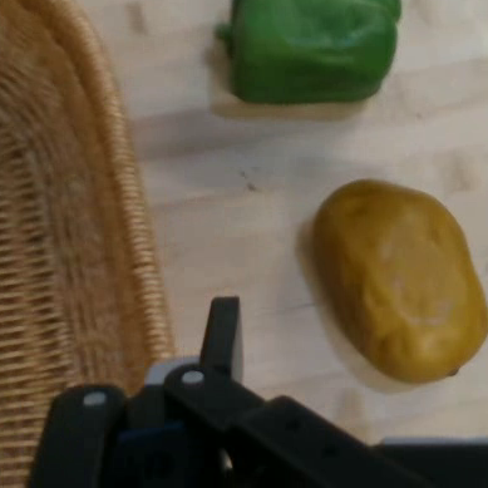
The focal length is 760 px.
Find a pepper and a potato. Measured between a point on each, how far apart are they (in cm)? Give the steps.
Pepper: at (311, 25), depth: about 34.6 cm
Potato: at (399, 279), depth: about 32.1 cm
Offset in the image plane: about 11.8 cm
Depth offset = 34.6 - 32.1 = 2.5 cm
Total distance = sqrt(offset in the image plane^2 + depth offset^2) = sqrt(11.8^2 + 2.5^2) = 12.1 cm
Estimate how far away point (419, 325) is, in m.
0.315
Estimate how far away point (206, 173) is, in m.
0.388
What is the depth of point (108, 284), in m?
0.346
